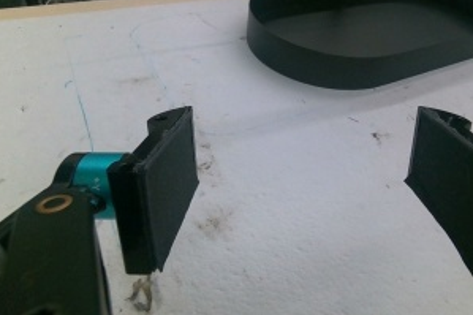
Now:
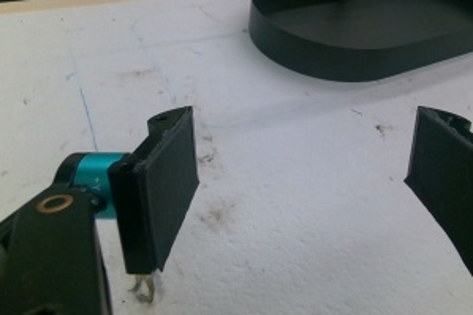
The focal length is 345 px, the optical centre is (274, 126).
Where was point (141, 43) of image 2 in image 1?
[139, 50]
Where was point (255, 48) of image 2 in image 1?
[253, 55]
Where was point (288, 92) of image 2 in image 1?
[286, 100]
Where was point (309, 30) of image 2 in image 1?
[306, 38]
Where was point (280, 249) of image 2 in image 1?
[278, 257]
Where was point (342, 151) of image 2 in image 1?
[339, 158]
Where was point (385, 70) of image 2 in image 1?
[381, 78]
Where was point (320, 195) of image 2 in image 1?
[317, 203]
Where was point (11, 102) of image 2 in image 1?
[9, 109]
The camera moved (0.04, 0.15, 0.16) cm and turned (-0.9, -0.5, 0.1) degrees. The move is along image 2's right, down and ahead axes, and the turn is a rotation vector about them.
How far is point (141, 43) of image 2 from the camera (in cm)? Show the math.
Match in image 1: (139, 50)
Lens distortion: small
Without the rotation = (139, 50) rotated by (0.9, 0.5, -0.1) degrees = (142, 45)
Parallax in y = 45 - 43 = 2 px, too small to triangulate
Estimated depth: about 28.5 cm
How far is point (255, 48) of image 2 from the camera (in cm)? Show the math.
Match in image 1: (253, 55)
Lens distortion: small
Without the rotation = (253, 55) rotated by (0.9, 0.5, -0.1) degrees = (256, 49)
Parallax in x = 256 - 255 = 1 px, too small to triangulate
Estimated depth: about 29.7 cm
